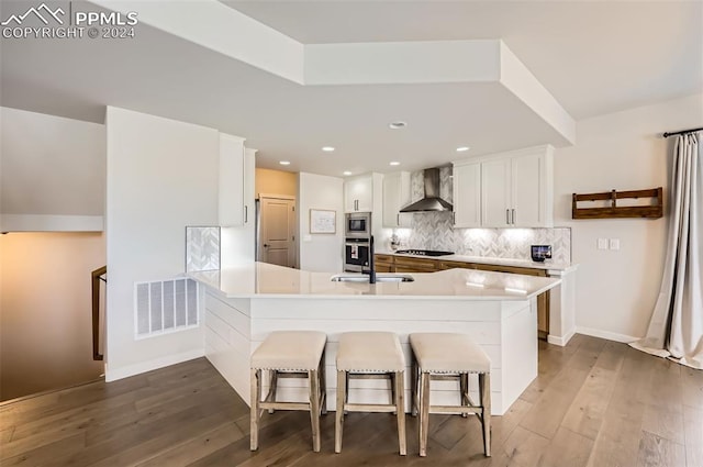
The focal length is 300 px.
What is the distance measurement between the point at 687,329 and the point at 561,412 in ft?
6.45

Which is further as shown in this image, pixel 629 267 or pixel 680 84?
pixel 629 267

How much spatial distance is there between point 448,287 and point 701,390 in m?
2.18

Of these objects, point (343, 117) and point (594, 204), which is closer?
point (343, 117)

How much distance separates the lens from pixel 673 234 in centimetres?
296

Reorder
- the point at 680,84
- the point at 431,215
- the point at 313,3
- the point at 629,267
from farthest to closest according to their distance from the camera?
the point at 431,215, the point at 629,267, the point at 680,84, the point at 313,3

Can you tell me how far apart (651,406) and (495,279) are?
4.35 ft

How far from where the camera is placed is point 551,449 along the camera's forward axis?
5.72 ft

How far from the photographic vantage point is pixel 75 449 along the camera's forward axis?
5.81 ft

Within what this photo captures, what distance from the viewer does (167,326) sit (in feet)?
9.45

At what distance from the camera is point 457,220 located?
14.9ft

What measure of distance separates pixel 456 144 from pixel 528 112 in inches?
42.3

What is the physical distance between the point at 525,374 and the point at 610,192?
240cm

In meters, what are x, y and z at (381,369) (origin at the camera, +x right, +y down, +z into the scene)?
(0.17, 0.76, 1.68)

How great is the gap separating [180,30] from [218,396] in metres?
2.47

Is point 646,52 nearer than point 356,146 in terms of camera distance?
Yes

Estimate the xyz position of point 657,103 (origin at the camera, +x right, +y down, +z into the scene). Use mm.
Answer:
(3198, -1355, 3139)

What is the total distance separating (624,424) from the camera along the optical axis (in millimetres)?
1951

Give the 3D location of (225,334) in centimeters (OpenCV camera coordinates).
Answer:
(-109, 88, 261)

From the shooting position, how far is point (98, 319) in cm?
348

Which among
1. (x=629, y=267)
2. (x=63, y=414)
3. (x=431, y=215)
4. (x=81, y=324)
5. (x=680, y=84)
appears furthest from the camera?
(x=431, y=215)

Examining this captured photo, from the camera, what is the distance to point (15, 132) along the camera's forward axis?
2658 millimetres

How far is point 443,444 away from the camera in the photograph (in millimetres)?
1794
